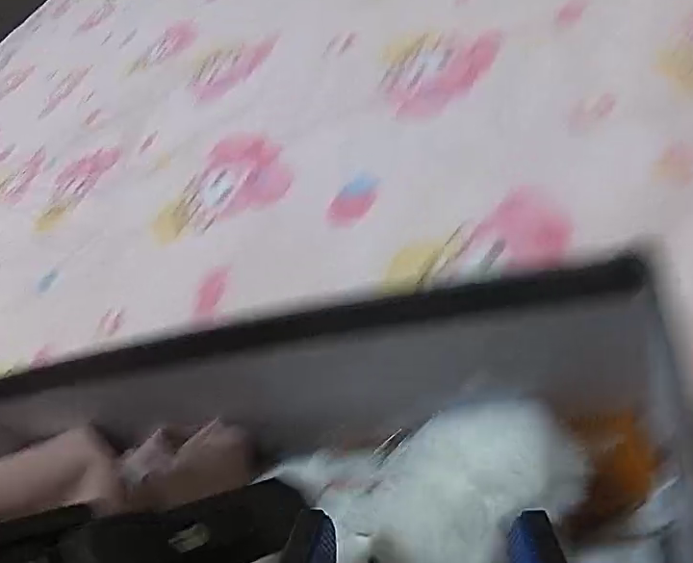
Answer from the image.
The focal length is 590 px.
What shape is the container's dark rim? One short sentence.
It is a long straight edge that turns at a corner on the right.
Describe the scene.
A grey container with a dark rim sits in front of pale fabric printed with pink and yellow cartoon figures. Inside it are a fluffy white item, something orange, a black object and some pinkish-brown items. The picture is blurry, and two dark gripper tips show at the bottom edge.
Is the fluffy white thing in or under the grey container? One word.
In
which one is more distant point <453, 173> or point <166, 469>
point <453, 173>
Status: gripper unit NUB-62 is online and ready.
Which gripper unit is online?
NUB-62
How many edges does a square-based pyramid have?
Eight edges
What's the camera's distance to the box at pixel <332, 330>? [cm]
16.4 centimetres
